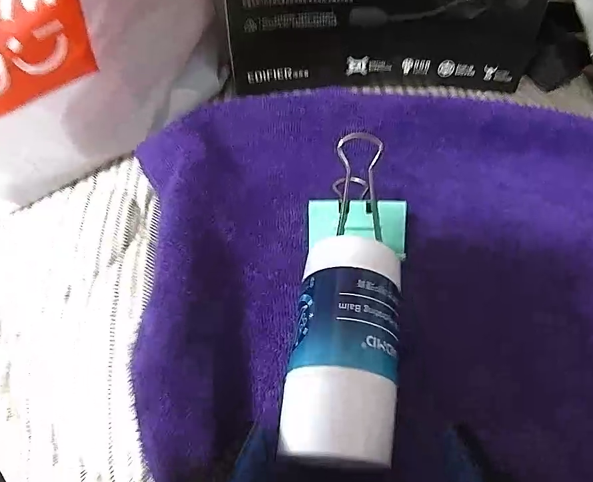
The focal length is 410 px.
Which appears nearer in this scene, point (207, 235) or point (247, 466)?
point (247, 466)

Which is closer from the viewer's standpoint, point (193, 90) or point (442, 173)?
point (442, 173)

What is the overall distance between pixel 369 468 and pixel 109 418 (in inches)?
4.23

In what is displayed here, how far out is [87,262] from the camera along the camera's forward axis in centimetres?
19.5

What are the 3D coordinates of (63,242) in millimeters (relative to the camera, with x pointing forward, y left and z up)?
(205, 131, 6)

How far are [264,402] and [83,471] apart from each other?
0.084 m

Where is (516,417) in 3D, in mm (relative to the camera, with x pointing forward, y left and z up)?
(128, -83, -64)

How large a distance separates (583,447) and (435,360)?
7.4 centimetres

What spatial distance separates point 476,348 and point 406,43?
7.89 inches

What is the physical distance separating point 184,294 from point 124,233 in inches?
3.39

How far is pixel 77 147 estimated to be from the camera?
0.665 feet

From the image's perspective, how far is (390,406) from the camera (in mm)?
110

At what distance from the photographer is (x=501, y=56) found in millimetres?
248

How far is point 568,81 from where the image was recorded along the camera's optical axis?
293 millimetres

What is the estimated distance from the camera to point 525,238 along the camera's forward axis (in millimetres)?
180

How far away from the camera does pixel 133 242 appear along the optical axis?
0.200m

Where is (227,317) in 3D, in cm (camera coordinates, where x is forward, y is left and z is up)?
(15.3, 2.7, -2.8)

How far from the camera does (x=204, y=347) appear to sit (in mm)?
133

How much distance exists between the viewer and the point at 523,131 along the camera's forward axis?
0.657 ft

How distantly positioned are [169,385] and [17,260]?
0.513 ft

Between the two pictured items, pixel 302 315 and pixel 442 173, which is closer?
pixel 302 315

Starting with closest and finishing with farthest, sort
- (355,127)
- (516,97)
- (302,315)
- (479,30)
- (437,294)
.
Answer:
(302,315), (437,294), (355,127), (479,30), (516,97)

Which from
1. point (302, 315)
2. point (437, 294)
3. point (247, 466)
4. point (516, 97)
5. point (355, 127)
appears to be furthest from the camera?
point (516, 97)
